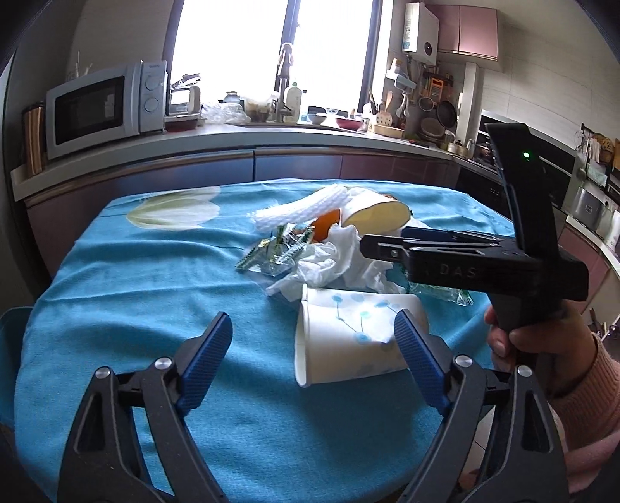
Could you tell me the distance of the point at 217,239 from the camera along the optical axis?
0.853ft

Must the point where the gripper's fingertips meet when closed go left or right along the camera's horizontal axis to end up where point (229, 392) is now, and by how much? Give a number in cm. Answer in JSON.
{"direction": "left", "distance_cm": 5.1}

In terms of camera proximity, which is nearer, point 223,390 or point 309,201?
point 223,390

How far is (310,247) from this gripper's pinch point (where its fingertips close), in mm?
82

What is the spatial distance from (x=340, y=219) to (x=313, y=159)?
537 millimetres

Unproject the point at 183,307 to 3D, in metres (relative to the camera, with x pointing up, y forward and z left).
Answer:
(-0.047, 0.173, 0.107)

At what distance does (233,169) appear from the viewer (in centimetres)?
61.1

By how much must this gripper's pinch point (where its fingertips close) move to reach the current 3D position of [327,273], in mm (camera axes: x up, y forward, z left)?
(17, 53, -12)

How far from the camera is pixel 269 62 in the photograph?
102.6 cm

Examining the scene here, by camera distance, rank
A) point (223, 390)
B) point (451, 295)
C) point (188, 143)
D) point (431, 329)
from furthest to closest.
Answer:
point (188, 143), point (451, 295), point (431, 329), point (223, 390)

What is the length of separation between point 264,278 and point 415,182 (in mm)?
1224

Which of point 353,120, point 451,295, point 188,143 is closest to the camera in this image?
point 451,295

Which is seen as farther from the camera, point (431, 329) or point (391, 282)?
point (391, 282)

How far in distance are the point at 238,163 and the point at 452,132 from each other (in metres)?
1.900

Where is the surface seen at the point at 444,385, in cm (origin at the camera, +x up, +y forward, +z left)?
(-4.5, 6.1, -4.4)

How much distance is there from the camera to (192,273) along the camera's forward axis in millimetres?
210

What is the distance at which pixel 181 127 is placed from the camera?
2.108 feet

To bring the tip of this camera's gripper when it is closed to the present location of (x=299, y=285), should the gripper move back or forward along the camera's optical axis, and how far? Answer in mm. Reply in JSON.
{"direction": "forward", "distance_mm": 51}

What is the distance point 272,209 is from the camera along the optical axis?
283 mm

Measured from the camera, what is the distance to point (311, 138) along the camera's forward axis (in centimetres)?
70.8

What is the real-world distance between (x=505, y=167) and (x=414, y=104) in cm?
201.2

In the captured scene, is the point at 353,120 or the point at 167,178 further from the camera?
the point at 353,120

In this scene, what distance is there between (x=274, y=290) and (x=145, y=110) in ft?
2.433

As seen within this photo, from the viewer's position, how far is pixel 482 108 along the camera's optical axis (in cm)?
135.7

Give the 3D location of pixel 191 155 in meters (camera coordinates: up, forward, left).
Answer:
(0.243, 0.524, 0.312)

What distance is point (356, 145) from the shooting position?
82.9 cm

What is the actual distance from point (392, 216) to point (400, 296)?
14.4 centimetres
